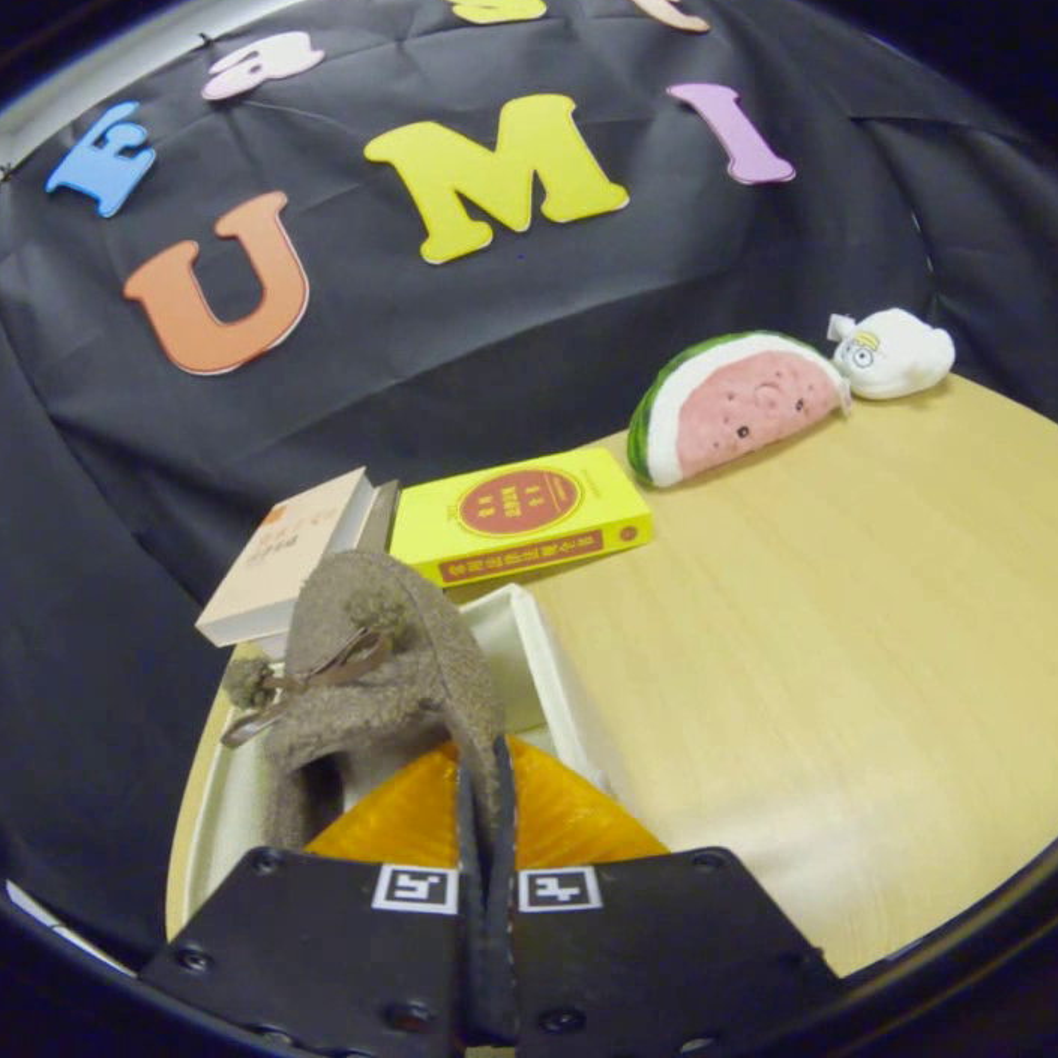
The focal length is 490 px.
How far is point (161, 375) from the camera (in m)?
0.660
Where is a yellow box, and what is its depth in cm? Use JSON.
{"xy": [494, 522], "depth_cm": 50.2}
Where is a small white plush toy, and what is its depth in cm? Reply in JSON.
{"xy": [893, 354], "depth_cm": 44.3}
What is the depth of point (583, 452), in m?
0.598
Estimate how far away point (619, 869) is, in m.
0.063
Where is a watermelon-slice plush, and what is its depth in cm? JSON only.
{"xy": [748, 387], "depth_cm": 47.5}
